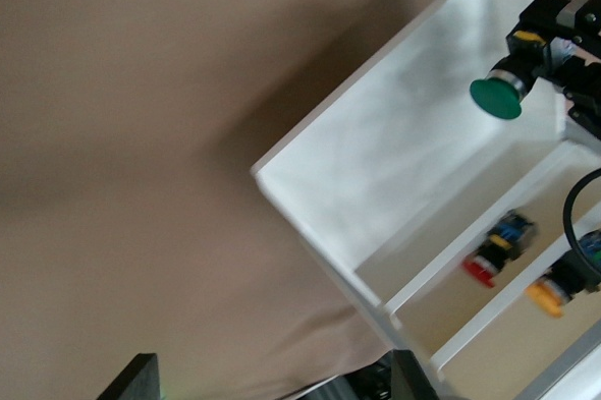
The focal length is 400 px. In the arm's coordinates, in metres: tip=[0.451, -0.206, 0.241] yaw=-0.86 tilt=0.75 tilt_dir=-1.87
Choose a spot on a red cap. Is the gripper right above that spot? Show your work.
Red cap: at (498, 248)
Where the gripper would land: (158, 120)
Error right in the image ≈ 0.264 m
Error up in the image ≈ -0.129 m
Image right, in the arm's axes = (cos(yaw), sin(yaw)) = (cos(-0.86), sin(-0.86)) = (0.652, -0.758)
Image up, in the arm's axes = (-sin(yaw), cos(yaw)) = (0.758, 0.652)
Move = error right · image right + error up · image up = 0.264 · (0.652, -0.758) + (-0.129) · (0.758, 0.652) = (0.074, -0.284) m
New position = tip + move = (0.451, -0.206) + (0.074, -0.284) = (0.525, -0.490) m
Distance to move = √(0.074² + (-0.284)²) = 0.293 m
Lined up (within 0.02 m)? 0.293 ≥ 0.02, so no
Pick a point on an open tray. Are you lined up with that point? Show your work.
Open tray: at (381, 176)
Where the gripper would land: (158, 120)
Error right in the image ≈ 0.187 m
Error up in the image ≈ -0.078 m
Image right, in the arm's axes = (cos(yaw), sin(yaw)) = (cos(-0.86), sin(-0.86)) = (0.652, -0.758)
Image up, in the arm's axes = (-sin(yaw), cos(yaw)) = (0.758, 0.652)
Move = error right · image right + error up · image up = 0.187 · (0.652, -0.758) + (-0.078) · (0.758, 0.652) = (0.063, -0.193) m
New position = tip + move = (0.451, -0.206) + (0.063, -0.193) = (0.514, -0.399) m
Distance to move = √(0.063² + (-0.193)²) = 0.203 m
Lined up (within 0.02 m)? 0.203 ≥ 0.02, so no
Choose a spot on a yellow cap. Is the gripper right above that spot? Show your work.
Yellow cap: at (569, 273)
Where the gripper would land: (158, 120)
Error right in the image ≈ 0.274 m
Error up in the image ≈ -0.109 m
Image right, in the arm's axes = (cos(yaw), sin(yaw)) = (cos(-0.86), sin(-0.86)) = (0.652, -0.758)
Image up, in the arm's axes = (-sin(yaw), cos(yaw)) = (0.758, 0.652)
Move = error right · image right + error up · image up = 0.274 · (0.652, -0.758) + (-0.109) · (0.758, 0.652) = (0.096, -0.279) m
New position = tip + move = (0.451, -0.206) + (0.096, -0.279) = (0.547, -0.485) m
Distance to move = √(0.096² + (-0.279)²) = 0.295 m
Lined up (within 0.02 m)? 0.295 ≥ 0.02, so no
